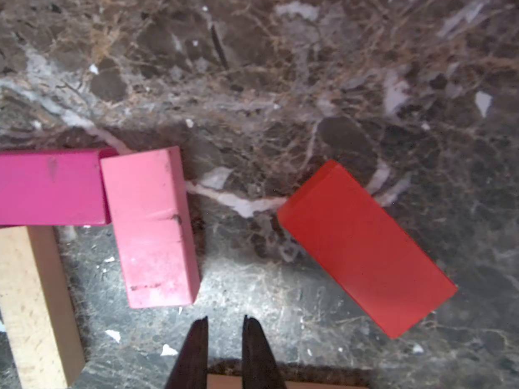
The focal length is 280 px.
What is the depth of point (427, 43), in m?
0.10
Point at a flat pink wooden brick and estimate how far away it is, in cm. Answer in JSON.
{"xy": [149, 226], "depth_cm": 11.2}
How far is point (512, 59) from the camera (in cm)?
10.0
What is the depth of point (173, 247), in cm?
11.2
